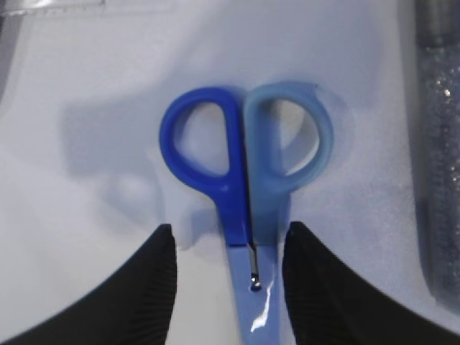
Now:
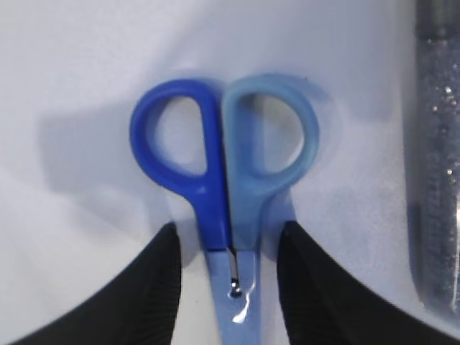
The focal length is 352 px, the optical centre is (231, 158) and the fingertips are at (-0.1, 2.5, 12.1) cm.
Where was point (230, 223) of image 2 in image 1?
[251, 220]
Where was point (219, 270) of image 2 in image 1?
[240, 265]
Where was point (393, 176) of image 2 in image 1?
[401, 175]
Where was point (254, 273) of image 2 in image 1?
[273, 268]
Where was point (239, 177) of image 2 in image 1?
[258, 177]
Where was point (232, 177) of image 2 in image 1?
[252, 177]
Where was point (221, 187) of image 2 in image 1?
[242, 186]
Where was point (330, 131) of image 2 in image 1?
[343, 135]
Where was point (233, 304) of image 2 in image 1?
[254, 297]
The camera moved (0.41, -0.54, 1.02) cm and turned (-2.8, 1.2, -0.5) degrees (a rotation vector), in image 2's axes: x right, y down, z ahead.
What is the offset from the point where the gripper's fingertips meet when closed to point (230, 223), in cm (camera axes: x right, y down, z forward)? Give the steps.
Match in image 1: (251, 220)
Lens distortion: small
With the camera's turn undone = (251, 220) rotated by (2.8, -1.2, 0.5) degrees = (243, 202)
Parallax in y = 202 - 223 = -21 px
Pixels from centre = 202 - 158 = 44 px
Depth = (focal length × move down - pixels from centre × move ahead) / parallax = (352 × (-0.54) - 44 × 1.02) / (-21) = (-190.08 - 44.88) / (-21) = -234.96 / (-21) = 11.2 cm
Right of the camera = (x - centre x) × depth / focal length = (230 - 231) × 11.2 / 352 = 0.0 cm
Down from the camera = (y - centre y) × depth / focal length = (223 - 158) × 11.2 / 352 = 2.1 cm
From the fingertips = (right, down, depth) - fingertips = (0.0, 2.1, 11.2) - (-0.1, 2.5, 12.1) = (0.1, -0.4, -0.9) cm
Between the fingers? yes
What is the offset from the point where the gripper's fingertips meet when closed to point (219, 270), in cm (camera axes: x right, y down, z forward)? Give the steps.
Match in image 1: (240, 265)
Lens distortion: small
With the camera's turn undone = (240, 265) rotated by (2.8, -1.2, 0.5) degrees = (232, 246)
Parallax in y = 246 - 270 = -24 px
Pixels from centre = 246 - 158 = 88 px
Depth = (focal length × move down - pixels from centre × move ahead) / parallax = (352 × (-0.54) - 88 × 1.02) / (-24) = (-190.08 - 89.76) / (-24) = -279.84 / (-24) = 11.7 cm
Right of the camera = (x - centre x) × depth / focal length = (219 - 231) × 11.7 / 352 = -0.4 cm
Down from the camera = (y - centre y) × depth / focal length = (270 - 158) × 11.7 / 352 = 3.7 cm
From the fingertips = (right, down, depth) - fingertips = (-0.4, 3.7, 11.7) - (-0.1, 2.5, 12.1) = (-0.3, 1.2, -0.4) cm
Between the fingers? yes
